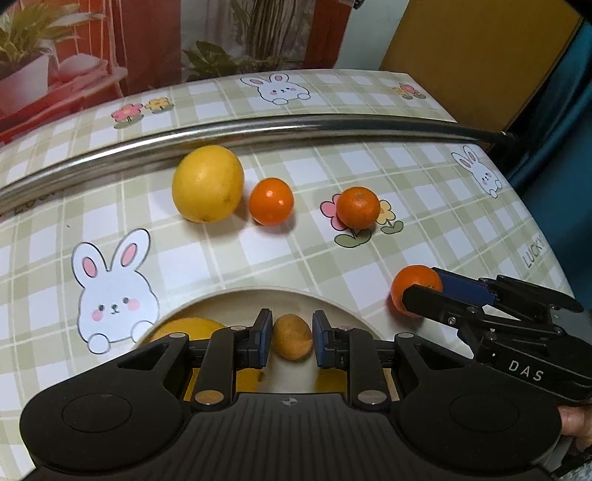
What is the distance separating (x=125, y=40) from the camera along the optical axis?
32.2cm

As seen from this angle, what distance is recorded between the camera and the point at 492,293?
0.536ft

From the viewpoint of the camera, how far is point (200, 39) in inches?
15.73

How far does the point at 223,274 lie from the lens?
0.199 m

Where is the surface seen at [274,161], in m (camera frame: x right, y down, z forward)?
(-0.015, -0.087, 0.259)

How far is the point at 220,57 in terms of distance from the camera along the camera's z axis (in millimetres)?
457

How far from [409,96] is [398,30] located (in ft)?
0.584

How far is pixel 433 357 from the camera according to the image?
0.262 ft

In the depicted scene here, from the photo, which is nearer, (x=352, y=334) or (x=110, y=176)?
(x=352, y=334)

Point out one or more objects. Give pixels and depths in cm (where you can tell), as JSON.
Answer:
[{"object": "small yellow-brown fruit", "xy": [292, 337], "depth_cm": 14.7}, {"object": "bowl", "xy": [333, 302]}]

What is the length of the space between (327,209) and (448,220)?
14.4 cm

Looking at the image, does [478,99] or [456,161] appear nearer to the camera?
[456,161]

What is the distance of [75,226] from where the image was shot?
0.188 m

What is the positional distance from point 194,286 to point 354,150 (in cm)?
22.1

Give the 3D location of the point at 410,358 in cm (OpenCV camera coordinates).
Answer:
(3.9, 3.5, 7.9)

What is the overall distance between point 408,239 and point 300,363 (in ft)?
0.502

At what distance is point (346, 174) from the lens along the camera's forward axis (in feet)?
0.881
